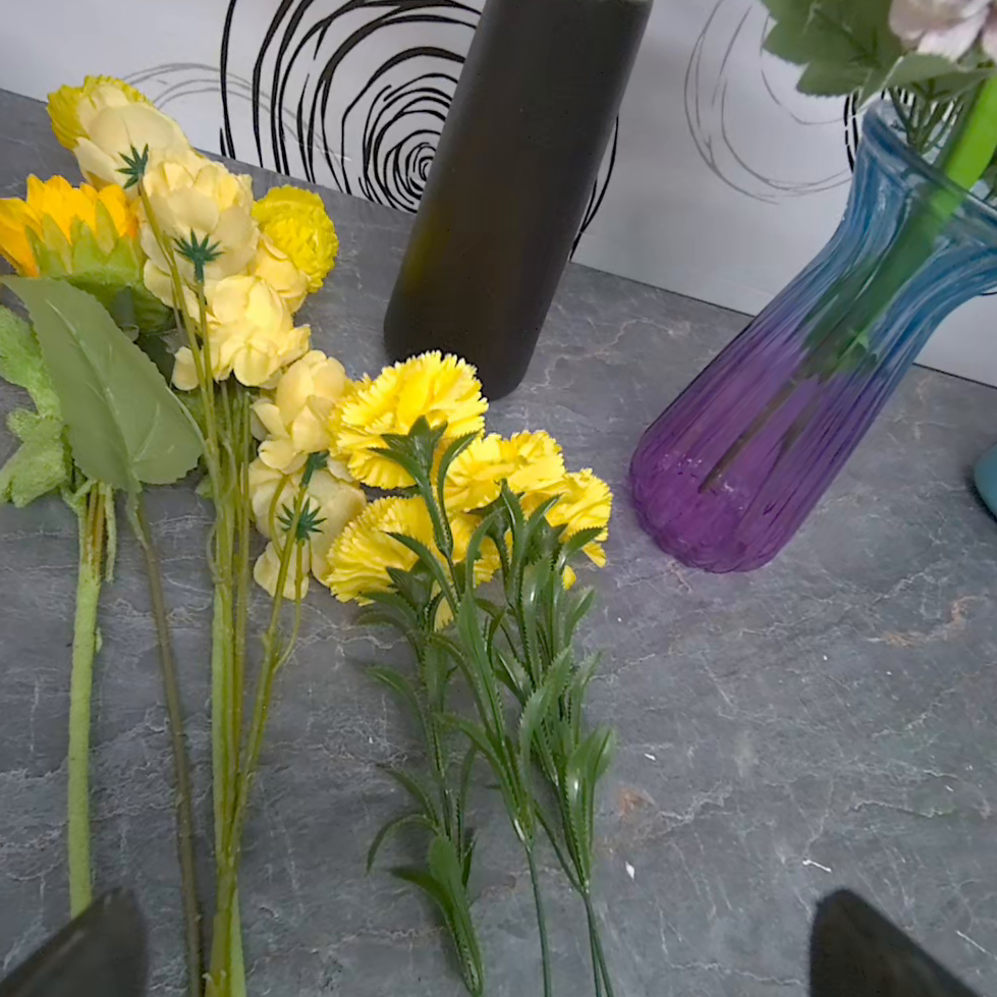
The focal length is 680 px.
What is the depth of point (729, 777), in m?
0.341
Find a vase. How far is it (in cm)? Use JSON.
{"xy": [742, 455], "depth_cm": 36.6}
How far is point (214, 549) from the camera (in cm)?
32.1
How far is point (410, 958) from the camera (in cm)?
25.2
